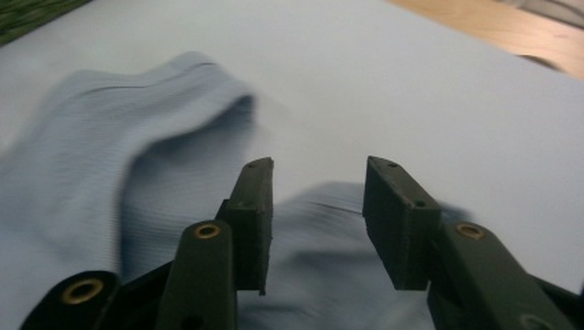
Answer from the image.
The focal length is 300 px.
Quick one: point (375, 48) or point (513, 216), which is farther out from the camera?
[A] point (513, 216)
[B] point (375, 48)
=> [B]
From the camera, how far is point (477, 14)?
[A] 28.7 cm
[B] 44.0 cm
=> [A]
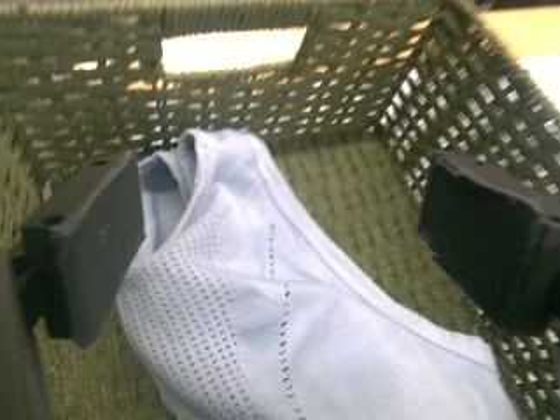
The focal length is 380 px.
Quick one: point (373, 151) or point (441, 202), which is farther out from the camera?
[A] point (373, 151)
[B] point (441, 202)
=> [A]
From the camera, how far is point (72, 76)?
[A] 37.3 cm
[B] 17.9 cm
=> [B]
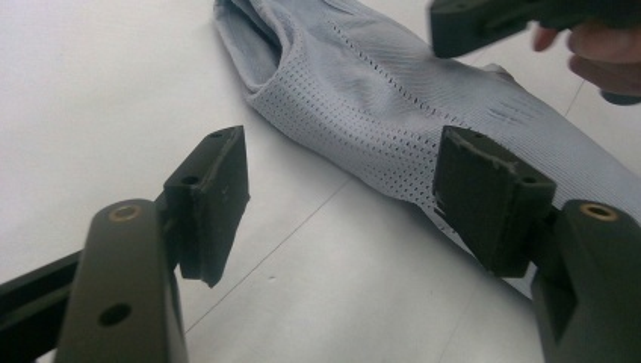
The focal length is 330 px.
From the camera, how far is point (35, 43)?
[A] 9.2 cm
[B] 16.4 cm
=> [B]
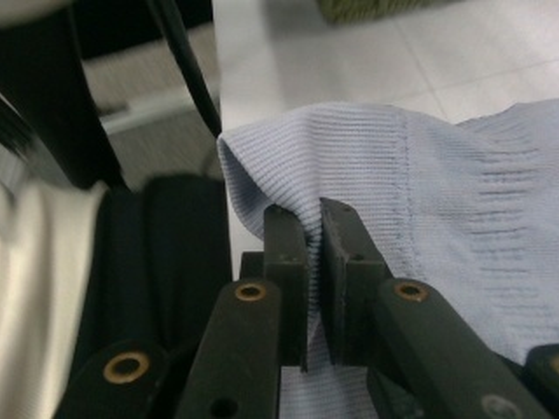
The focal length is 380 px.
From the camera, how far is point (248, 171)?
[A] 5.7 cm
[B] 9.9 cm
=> [B]
